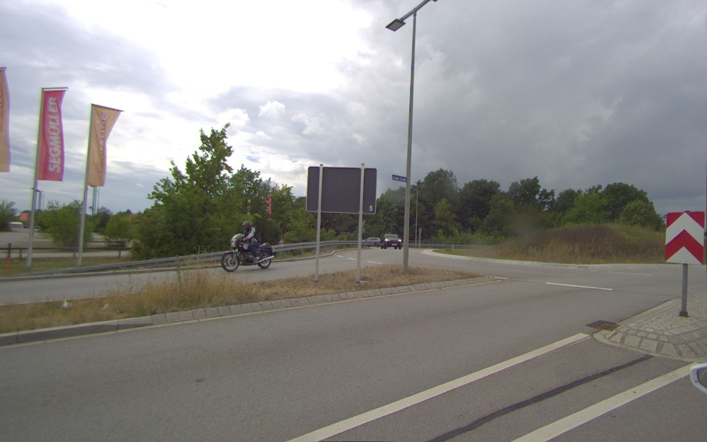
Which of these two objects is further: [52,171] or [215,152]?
[215,152]

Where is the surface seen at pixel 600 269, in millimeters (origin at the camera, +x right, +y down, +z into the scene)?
(9411, 1682, 13978)

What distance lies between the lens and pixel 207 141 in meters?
28.3

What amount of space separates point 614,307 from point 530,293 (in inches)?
62.1

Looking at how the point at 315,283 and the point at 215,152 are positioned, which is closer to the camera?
the point at 315,283

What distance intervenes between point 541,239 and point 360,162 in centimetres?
2100

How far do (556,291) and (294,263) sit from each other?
916 cm

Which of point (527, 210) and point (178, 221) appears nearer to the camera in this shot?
point (178, 221)

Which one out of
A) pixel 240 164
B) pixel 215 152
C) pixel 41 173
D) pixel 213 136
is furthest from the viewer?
pixel 240 164

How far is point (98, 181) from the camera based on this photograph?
1806 centimetres

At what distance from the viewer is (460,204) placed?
244 ft

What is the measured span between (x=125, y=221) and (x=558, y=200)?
71.3 metres

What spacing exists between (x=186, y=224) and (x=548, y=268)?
22.4 metres

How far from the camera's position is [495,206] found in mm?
58088

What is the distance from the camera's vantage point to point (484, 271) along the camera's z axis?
1110 cm

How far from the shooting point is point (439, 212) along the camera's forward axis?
6992 cm

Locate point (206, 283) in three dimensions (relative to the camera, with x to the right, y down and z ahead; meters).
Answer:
(-2.65, 1.02, 6.41)

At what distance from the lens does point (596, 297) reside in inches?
297

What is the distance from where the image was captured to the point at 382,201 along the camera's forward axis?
223 feet

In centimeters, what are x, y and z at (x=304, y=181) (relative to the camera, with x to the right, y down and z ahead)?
(-129, -100, 902)

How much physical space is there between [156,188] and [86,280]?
16.3 metres

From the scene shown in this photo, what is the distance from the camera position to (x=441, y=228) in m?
67.1

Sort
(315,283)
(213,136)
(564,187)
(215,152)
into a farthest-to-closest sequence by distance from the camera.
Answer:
(564,187) > (213,136) > (215,152) > (315,283)
